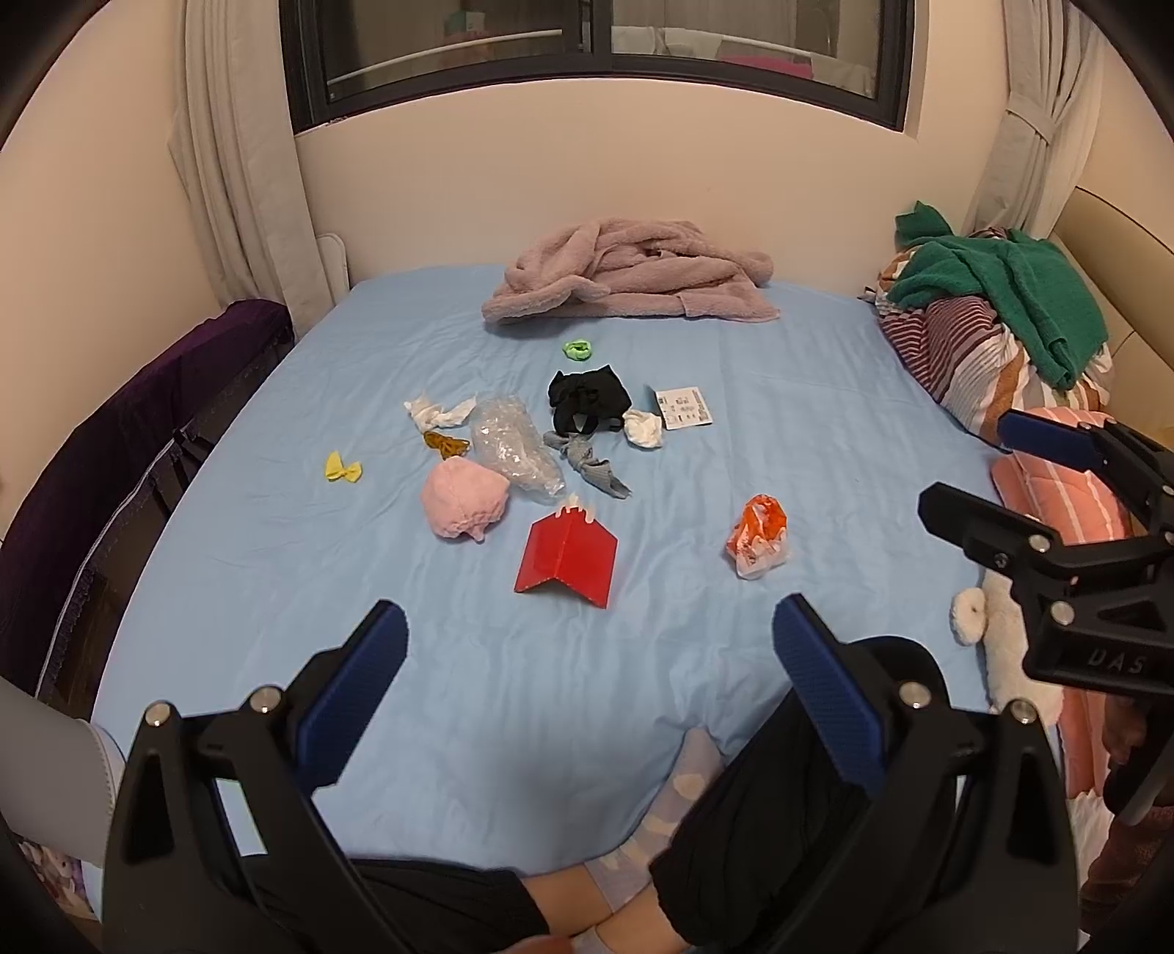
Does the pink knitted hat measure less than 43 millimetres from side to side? no
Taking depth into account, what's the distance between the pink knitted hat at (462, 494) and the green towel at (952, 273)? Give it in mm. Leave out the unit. 966
